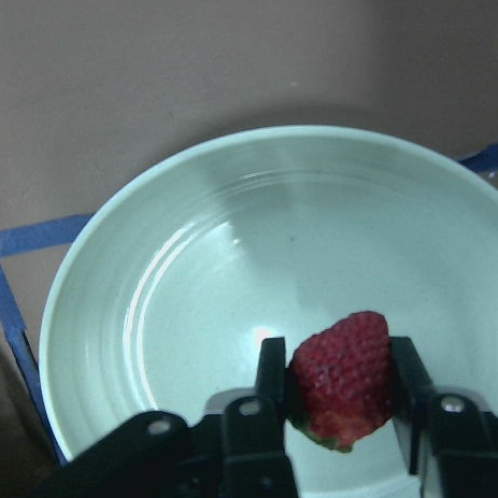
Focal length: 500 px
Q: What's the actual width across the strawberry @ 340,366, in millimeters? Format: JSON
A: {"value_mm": 25}
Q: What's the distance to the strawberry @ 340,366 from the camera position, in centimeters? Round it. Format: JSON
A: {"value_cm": 14}
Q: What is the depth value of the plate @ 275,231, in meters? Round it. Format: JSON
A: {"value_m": 0.19}
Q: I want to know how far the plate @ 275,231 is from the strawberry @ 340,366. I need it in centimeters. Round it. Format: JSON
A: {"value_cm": 7}
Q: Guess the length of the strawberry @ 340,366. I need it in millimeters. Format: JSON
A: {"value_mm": 36}
